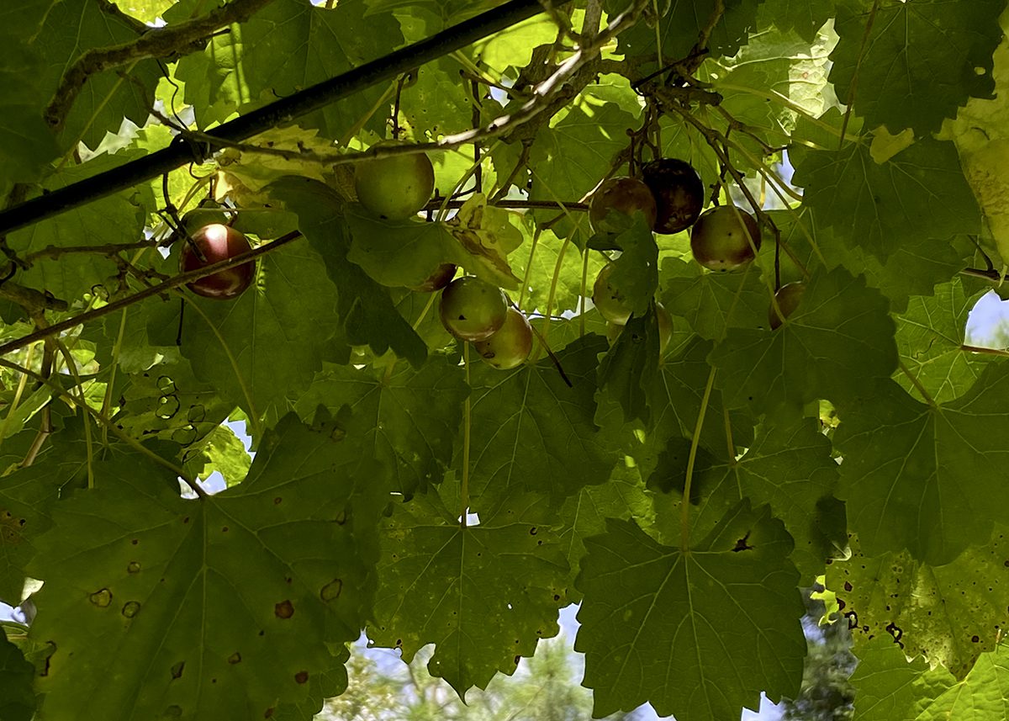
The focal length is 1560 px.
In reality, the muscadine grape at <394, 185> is 2.4 cm wide.
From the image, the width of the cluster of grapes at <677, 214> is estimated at 7.4 cm.
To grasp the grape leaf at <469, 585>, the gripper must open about 7.5 cm.
